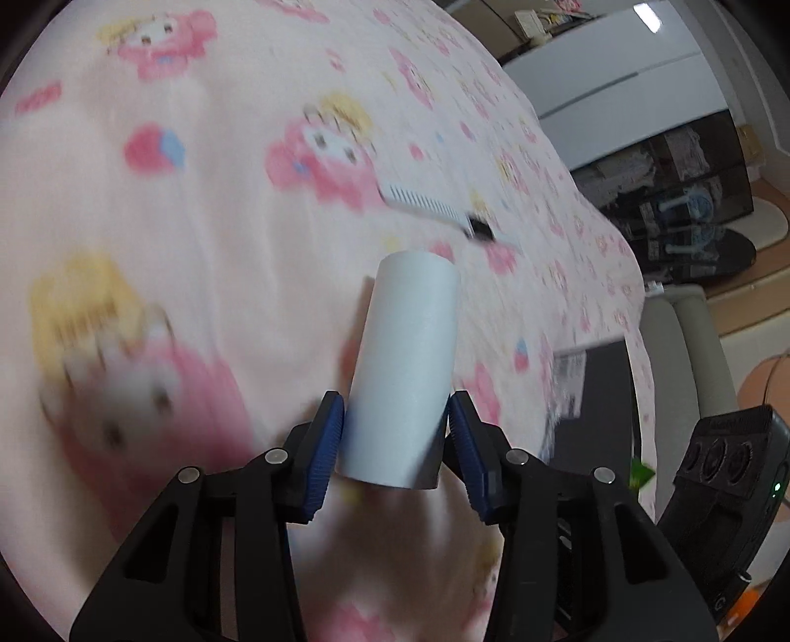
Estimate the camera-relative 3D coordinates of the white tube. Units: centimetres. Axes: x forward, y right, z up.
(10.8, 0.0, -4.1)
